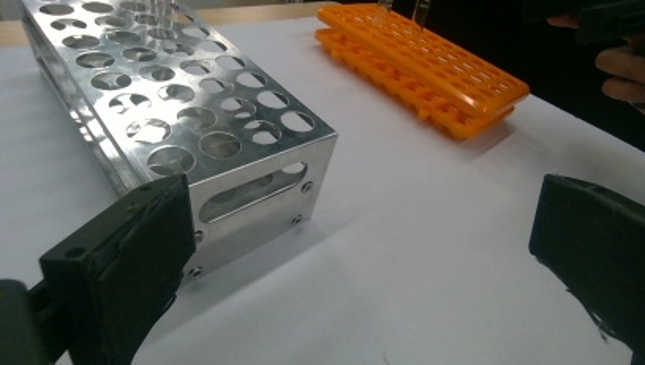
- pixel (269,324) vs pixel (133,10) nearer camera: pixel (269,324)
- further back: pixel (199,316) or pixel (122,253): pixel (199,316)
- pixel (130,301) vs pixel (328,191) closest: pixel (130,301)
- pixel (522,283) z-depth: 23.5 cm
